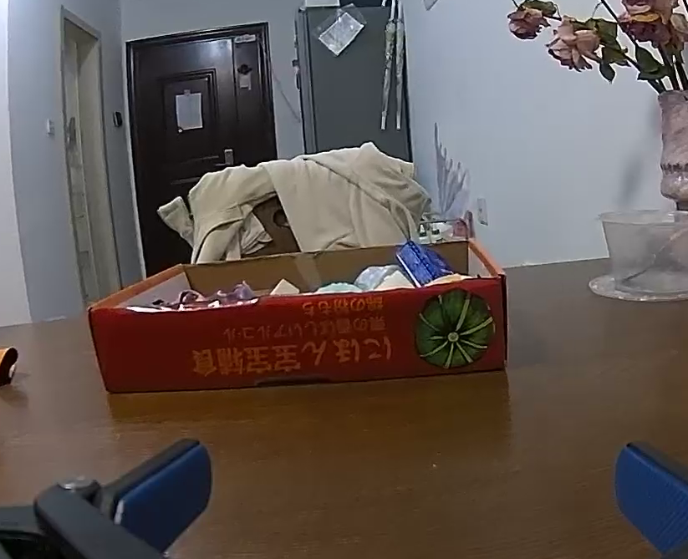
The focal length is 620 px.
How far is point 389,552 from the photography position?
24.9 cm

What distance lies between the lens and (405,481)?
1.013 ft

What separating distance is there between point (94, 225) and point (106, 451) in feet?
13.627

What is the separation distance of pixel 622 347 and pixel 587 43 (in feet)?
1.562

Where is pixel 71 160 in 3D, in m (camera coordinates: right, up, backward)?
(-1.759, 0.759, -3.680)

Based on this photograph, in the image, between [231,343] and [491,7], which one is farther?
[491,7]

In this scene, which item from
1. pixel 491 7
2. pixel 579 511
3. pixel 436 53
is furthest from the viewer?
pixel 436 53

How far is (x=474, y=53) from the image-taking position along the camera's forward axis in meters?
1.984

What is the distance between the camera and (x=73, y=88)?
3.834 metres

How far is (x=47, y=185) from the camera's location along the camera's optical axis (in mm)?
3151

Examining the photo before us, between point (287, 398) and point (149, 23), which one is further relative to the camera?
point (149, 23)

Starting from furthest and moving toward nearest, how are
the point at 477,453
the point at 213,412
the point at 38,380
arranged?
1. the point at 38,380
2. the point at 213,412
3. the point at 477,453

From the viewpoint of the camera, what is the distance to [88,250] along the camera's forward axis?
154.78 inches

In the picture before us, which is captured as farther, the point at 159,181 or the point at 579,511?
the point at 159,181

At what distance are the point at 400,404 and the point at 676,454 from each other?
0.185 m

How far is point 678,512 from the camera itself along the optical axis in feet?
0.312

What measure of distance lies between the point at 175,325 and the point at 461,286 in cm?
21.6

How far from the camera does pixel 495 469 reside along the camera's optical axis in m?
0.310

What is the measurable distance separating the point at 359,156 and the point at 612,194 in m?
0.554

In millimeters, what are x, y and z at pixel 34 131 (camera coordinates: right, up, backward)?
(-1661, 785, -2963)

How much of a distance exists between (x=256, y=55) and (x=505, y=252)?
11.630ft

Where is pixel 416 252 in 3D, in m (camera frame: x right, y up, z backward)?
(0.073, 0.027, -0.630)

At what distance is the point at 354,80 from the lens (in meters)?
3.202
